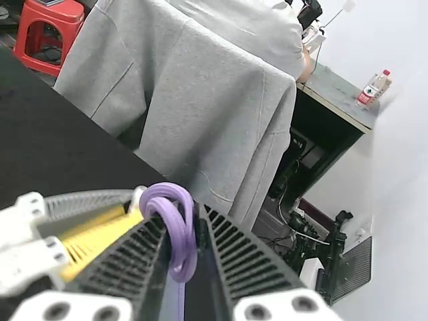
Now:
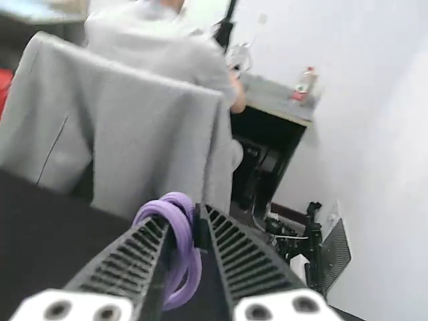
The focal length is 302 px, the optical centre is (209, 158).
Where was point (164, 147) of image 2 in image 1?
[218, 118]
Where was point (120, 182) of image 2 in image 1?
[166, 141]
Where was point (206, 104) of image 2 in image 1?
[273, 86]
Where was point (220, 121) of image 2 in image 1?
[283, 107]
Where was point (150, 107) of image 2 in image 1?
[215, 74]
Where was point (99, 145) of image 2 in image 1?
[156, 100]
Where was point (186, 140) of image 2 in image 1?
[242, 117]
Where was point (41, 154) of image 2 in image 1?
[100, 94]
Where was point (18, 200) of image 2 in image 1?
[70, 132]
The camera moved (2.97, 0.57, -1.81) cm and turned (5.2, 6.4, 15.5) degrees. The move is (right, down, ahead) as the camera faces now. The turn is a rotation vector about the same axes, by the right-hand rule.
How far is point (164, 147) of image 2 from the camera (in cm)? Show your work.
In image 1: (218, 118)
Lens distortion: small
With the camera's turn undone = (218, 118) rotated by (-5.2, -6.4, -15.5) degrees = (177, 149)
Shift in x = 177 - 164 = 13 px
Pixels from centre = 177 - 209 = -32 px
Depth = (focal length * move right - pixels from centre * move ahead) / shift = (302 * 2.97 - (-32) * (-1.81)) / 13 = (896.94 - 57.92) / 13 = 839.02 / 13 = 64.5 cm
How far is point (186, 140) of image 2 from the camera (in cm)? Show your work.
In image 1: (242, 117)
Lens distortion: small
With the camera's turn undone = (242, 117) rotated by (-5.2, -6.4, -15.5) degrees = (200, 142)
Shift in x = 200 - 186 = 14 px
Pixels from centre = 200 - 209 = -9 px
Depth = (focal length * move right - pixels from centre * move ahead) / shift = (302 * 2.97 - (-9) * (-1.81)) / 14 = (896.94 - 16.29) / 14 = 880.65 / 14 = 62.9 cm
